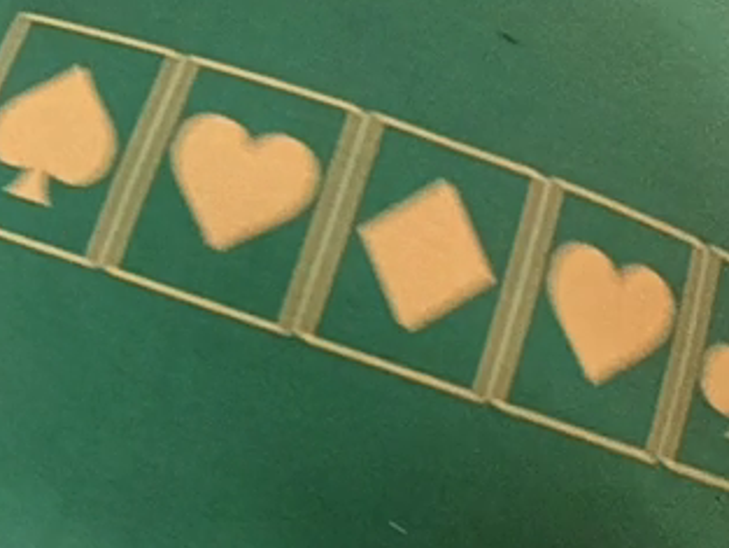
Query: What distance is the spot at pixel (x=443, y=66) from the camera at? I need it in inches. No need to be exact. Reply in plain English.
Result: Measured from the camera, the spot at pixel (x=443, y=66) is 7in away.
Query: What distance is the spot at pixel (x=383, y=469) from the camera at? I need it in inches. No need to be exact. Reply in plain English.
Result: Measured from the camera, the spot at pixel (x=383, y=469) is 7in away.
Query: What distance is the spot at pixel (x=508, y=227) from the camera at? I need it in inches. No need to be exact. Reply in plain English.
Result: Measured from the camera, the spot at pixel (x=508, y=227) is 7in away.
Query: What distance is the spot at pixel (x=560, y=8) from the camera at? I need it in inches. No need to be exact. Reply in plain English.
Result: Measured from the camera, the spot at pixel (x=560, y=8) is 8in away.
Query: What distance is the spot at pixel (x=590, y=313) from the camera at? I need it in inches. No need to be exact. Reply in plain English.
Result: Measured from the camera, the spot at pixel (x=590, y=313) is 7in away.
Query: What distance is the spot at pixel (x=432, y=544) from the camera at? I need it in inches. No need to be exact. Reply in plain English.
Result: Measured from the camera, the spot at pixel (x=432, y=544) is 7in away.
